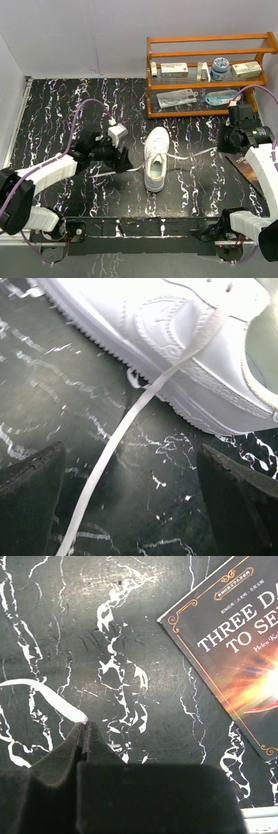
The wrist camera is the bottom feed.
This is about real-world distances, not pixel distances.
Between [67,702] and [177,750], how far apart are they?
0.472 ft

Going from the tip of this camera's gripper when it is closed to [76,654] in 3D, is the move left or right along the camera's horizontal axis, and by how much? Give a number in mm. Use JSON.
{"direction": "left", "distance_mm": 36}

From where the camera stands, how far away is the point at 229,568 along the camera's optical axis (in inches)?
9.68

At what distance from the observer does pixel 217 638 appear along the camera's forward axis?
26.4 centimetres

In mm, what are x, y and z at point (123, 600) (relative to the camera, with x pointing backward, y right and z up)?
(-252, -16, 95)

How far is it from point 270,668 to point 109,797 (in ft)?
0.935

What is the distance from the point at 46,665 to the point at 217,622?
0.591ft

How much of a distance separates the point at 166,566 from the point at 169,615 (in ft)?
0.151

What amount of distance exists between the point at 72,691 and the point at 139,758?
117mm

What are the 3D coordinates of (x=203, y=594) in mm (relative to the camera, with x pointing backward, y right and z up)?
(-250, 59, 95)

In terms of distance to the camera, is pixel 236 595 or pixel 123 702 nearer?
pixel 236 595

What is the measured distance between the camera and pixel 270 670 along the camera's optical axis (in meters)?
0.279

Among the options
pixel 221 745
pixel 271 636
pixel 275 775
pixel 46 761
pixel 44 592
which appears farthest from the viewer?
pixel 275 775

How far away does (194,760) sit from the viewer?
319 mm

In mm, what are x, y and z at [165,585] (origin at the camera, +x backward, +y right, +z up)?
(-252, 25, 106)

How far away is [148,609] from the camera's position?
0.257 m

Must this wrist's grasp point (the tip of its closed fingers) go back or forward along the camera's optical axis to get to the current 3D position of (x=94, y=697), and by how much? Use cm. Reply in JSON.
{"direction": "forward", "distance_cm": 13.5}

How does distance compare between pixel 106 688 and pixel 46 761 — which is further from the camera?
pixel 106 688

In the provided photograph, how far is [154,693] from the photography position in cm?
28.6

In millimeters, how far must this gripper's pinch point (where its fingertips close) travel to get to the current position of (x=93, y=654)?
136

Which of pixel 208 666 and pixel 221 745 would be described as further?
pixel 221 745

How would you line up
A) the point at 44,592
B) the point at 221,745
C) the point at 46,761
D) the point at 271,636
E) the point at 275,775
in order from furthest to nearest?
the point at 275,775 > the point at 221,745 > the point at 271,636 > the point at 44,592 > the point at 46,761

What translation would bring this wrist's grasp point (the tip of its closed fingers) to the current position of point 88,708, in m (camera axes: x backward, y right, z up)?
(-0.138, -0.026, 0.004)

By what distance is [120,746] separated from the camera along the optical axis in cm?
30.4

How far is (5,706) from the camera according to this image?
27.3 cm

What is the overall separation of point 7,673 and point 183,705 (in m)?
0.200

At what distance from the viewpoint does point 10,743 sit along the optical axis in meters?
0.288
